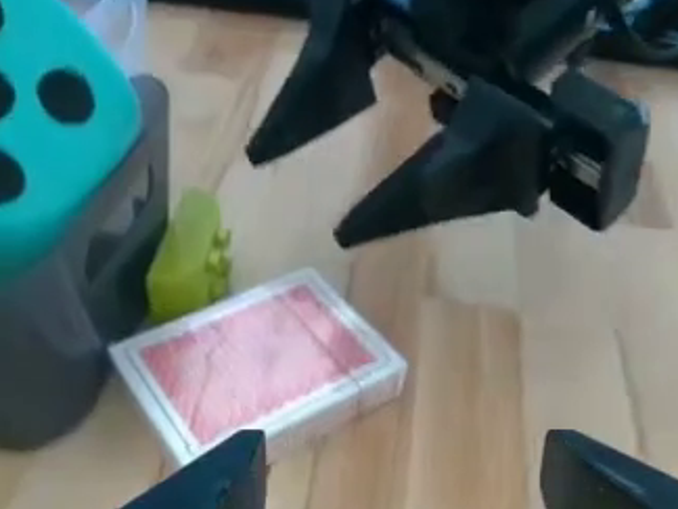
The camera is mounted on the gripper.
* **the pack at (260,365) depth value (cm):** 25.0
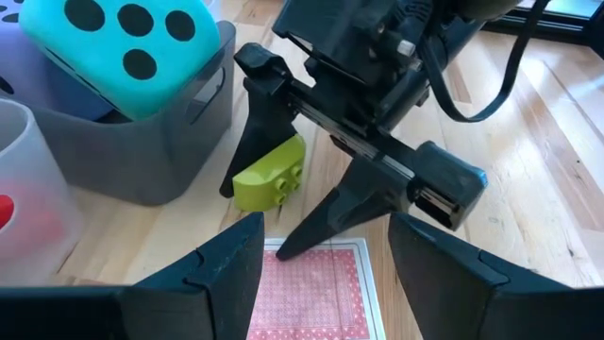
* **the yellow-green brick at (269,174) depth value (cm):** 20.6
